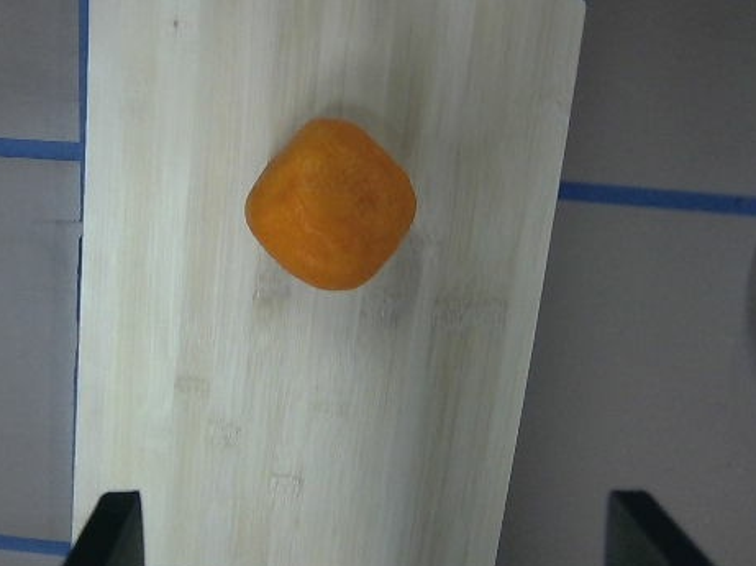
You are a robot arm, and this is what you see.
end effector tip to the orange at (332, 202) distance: 17 cm
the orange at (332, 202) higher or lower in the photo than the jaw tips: higher
